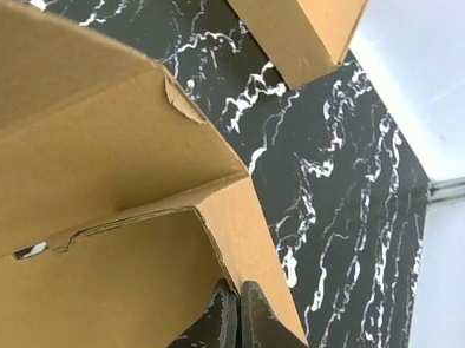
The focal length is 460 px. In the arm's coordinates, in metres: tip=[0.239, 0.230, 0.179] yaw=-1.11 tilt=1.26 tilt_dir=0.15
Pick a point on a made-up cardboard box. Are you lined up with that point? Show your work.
Made-up cardboard box: at (19, 129)
Where the gripper would land if lowered vertically: (111, 310)
Gap right in the picture ≈ -0.055 m
Gap up in the picture ≈ 0.060 m
Picture right, in the arm's axes = (cos(yaw), sin(yaw)) = (cos(-1.11), sin(-1.11)) = (0.445, -0.896)
Picture up, in the arm's axes = (-sin(yaw), cos(yaw)) = (0.896, 0.445)
Move = gap right × picture right + gap up × picture up = -0.055 × (0.445, -0.896) + 0.060 × (0.896, 0.445) = (0.029, 0.076) m
Target = tip + move = (0.239, 0.230) + (0.029, 0.076) = (0.268, 0.306) m
Distance to move = √(0.029² + 0.076²) = 0.081 m
Lined up (within 0.02 m)? 0.081 ≥ 0.02, so no
